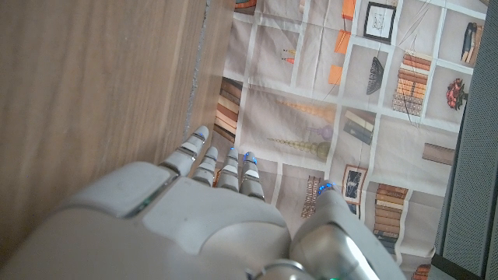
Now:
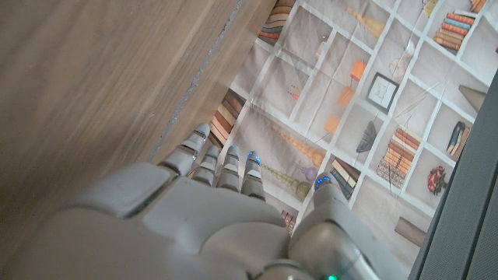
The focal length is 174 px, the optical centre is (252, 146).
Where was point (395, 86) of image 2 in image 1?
[392, 10]
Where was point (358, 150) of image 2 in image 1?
[368, 92]
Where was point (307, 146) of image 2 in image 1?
[316, 107]
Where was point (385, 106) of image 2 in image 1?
[386, 35]
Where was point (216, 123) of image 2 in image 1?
[221, 116]
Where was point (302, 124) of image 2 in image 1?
[305, 86]
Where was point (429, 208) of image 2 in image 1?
[453, 124]
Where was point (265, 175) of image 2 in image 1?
[283, 149]
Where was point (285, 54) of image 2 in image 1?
[268, 19]
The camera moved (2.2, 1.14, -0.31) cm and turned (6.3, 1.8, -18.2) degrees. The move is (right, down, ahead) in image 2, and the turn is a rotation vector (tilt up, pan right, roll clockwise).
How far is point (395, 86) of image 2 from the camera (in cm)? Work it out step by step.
Same point in image 1: (392, 10)
Lens distortion: small, but non-square pixels can throw off triangulation
Depth ≈ 60.7 cm
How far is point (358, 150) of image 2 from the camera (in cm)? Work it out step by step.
Same point in image 1: (368, 92)
Lens distortion: small
Without the rotation = (368, 92) rotated by (-6.3, -1.8, 18.2) degrees = (366, 149)
Shift in x = 366 - 358 = 8 px, too small to triangulate
Depth ≈ 59.0 cm
